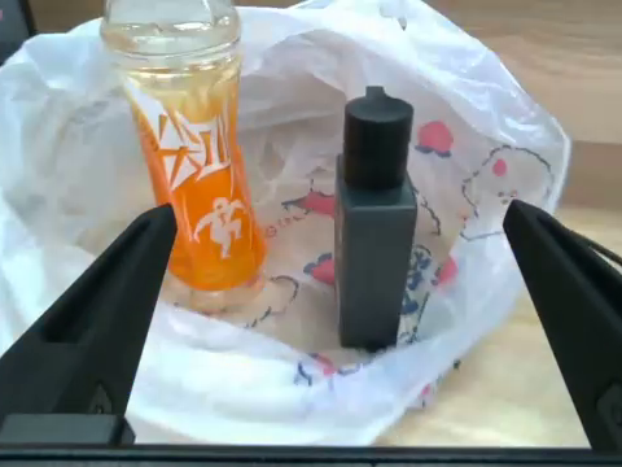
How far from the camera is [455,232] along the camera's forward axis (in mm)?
302

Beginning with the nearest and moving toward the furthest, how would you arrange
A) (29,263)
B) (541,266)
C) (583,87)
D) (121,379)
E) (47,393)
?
(47,393)
(121,379)
(541,266)
(29,263)
(583,87)

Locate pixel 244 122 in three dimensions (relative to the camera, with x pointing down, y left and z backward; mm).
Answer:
(-101, 61, -391)

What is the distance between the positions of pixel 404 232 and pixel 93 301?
0.504ft

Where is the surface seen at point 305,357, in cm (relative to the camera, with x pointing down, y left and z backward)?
(7.0, 0.4, -24.1)

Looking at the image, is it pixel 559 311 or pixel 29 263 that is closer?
pixel 559 311

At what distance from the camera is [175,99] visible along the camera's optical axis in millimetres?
202

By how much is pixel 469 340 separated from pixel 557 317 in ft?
0.457

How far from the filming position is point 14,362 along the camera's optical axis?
2.78 inches

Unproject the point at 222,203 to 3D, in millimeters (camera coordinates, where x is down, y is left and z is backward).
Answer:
(-17, 51, -247)

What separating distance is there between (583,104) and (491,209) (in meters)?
0.269

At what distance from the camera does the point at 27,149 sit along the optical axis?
0.219 m

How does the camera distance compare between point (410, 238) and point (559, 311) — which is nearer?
point (559, 311)

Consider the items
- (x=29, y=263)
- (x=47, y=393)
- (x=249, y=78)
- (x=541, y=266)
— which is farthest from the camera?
(x=249, y=78)

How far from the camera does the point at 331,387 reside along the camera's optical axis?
0.717 ft

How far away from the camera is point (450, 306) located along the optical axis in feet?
0.796

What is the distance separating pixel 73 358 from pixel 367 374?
0.558 feet

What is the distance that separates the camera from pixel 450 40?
0.899ft

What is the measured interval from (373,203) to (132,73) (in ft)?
0.419

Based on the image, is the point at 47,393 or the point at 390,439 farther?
the point at 390,439

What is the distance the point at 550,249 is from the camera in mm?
103

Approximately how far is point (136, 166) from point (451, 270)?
209 mm

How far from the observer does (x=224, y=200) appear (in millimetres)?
248
